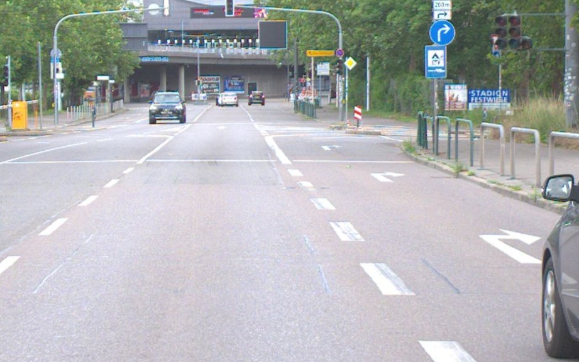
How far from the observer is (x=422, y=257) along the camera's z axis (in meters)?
19.4

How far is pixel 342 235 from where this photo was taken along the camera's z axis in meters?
22.4

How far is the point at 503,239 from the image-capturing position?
22313 millimetres

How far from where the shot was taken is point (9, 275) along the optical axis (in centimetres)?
1759

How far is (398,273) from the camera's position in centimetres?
1788
